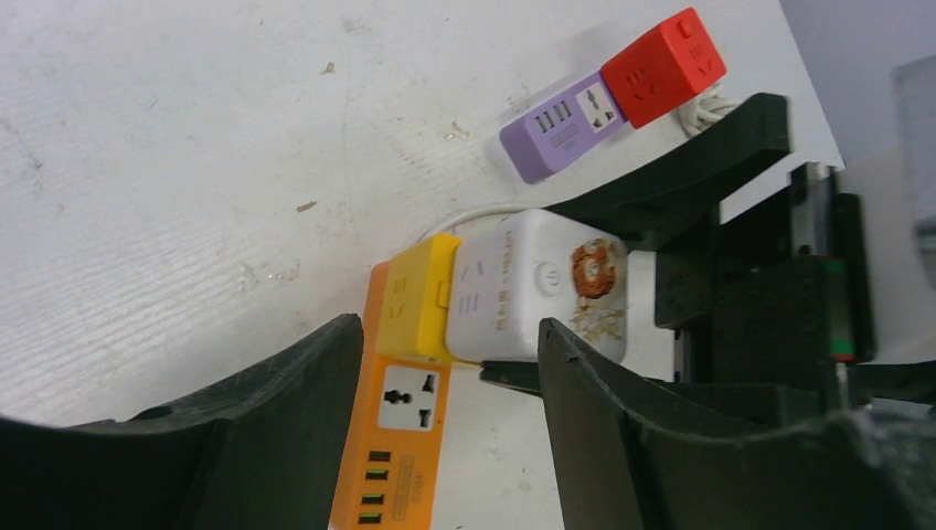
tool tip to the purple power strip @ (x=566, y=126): 25.9 centimeters
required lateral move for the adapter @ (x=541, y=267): right
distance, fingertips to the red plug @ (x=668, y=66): 29.9 centimeters
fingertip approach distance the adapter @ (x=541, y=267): 3.1 centimeters
